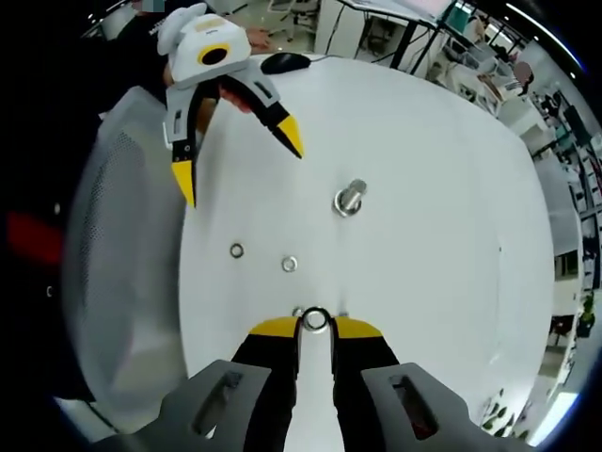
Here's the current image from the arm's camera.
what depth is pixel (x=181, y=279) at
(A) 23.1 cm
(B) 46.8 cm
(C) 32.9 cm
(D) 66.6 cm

A

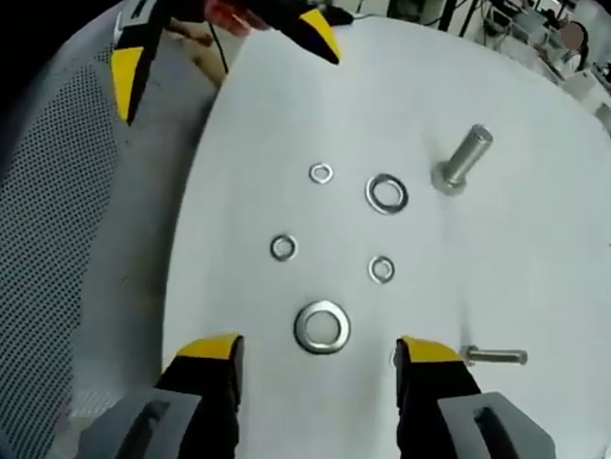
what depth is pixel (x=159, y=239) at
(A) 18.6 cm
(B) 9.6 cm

A

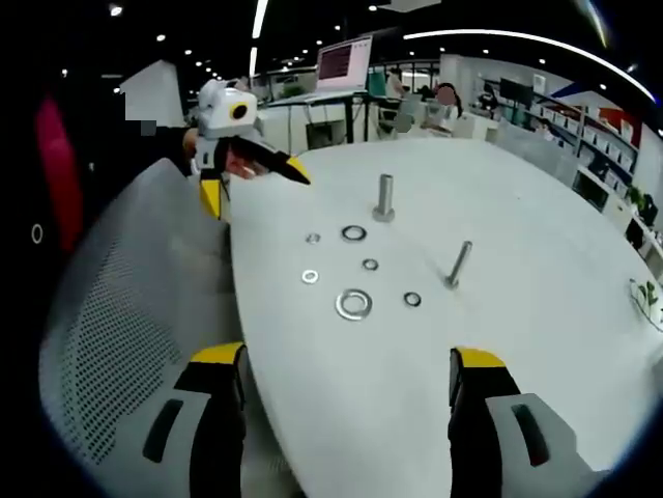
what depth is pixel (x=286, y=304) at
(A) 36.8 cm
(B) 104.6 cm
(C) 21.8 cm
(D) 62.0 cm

C

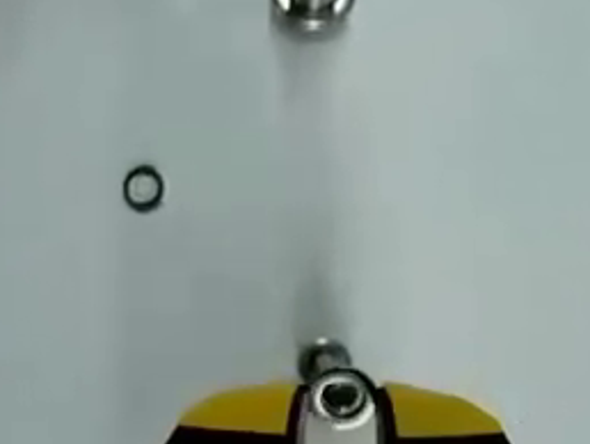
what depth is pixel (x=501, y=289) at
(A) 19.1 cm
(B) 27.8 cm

A

